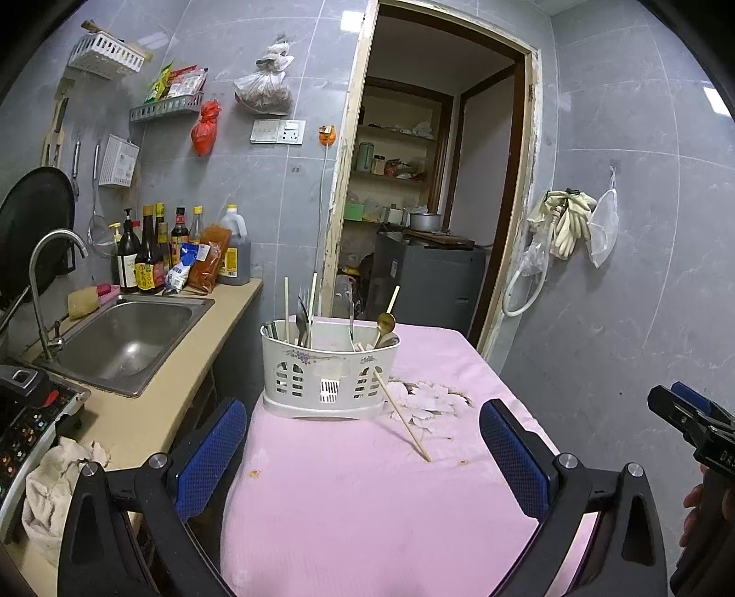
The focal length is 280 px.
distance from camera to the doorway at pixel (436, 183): 1.98 metres
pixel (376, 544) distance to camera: 0.23 metres
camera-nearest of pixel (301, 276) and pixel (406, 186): pixel (301, 276)
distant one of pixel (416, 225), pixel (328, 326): pixel (416, 225)
